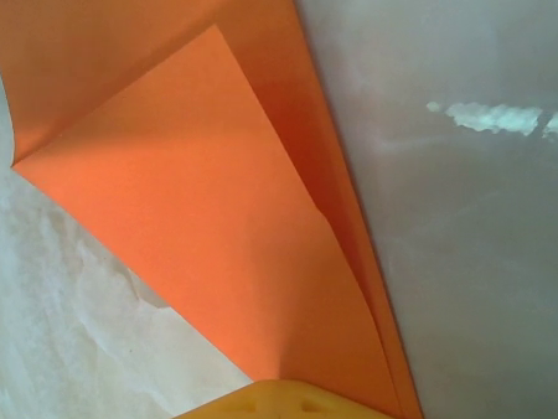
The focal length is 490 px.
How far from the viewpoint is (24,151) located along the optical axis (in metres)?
0.140

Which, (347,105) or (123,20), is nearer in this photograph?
(347,105)

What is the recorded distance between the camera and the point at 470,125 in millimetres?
61

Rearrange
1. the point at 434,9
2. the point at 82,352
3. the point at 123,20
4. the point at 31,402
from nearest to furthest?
the point at 434,9, the point at 123,20, the point at 82,352, the point at 31,402

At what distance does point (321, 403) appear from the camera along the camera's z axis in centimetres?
7.9

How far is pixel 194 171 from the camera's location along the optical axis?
9.2cm

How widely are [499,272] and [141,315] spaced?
0.292 feet

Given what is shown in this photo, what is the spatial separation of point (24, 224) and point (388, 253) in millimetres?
132

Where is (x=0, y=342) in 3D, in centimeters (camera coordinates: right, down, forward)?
(-11.6, 5.6, 20.1)

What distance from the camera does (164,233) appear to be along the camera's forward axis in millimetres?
103

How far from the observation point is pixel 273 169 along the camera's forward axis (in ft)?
0.264

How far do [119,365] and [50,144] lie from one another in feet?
0.207

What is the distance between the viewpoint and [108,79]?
105 mm

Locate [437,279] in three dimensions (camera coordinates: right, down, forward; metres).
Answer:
(0.022, 0.010, 0.068)

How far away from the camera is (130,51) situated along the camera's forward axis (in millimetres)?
98

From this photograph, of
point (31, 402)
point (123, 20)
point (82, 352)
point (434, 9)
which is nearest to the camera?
point (434, 9)

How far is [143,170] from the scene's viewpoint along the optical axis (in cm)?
10.3

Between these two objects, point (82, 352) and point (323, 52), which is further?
point (82, 352)

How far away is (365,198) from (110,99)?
0.062 metres

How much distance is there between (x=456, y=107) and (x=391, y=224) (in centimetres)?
1.9

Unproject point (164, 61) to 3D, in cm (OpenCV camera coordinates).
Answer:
(-2.1, -2.8, 9.2)

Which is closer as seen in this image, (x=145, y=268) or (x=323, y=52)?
(x=323, y=52)
